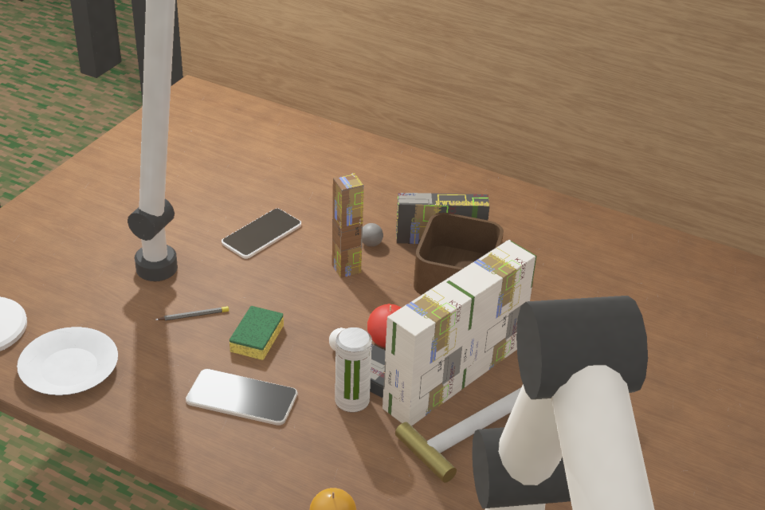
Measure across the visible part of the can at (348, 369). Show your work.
True span ≈ 5.1 cm
Edges: (335, 369), (369, 370)
Span in the image = sqrt((369 - 335)^2 + (370 - 369)^2) = 34 px
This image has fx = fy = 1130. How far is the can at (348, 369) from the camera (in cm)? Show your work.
Depth = focal length * true span / span in the image = 1130 * 5.1 / 34 = 169.5 cm
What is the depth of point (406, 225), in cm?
204.5
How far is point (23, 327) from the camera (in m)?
1.838
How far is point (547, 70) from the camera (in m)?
2.083
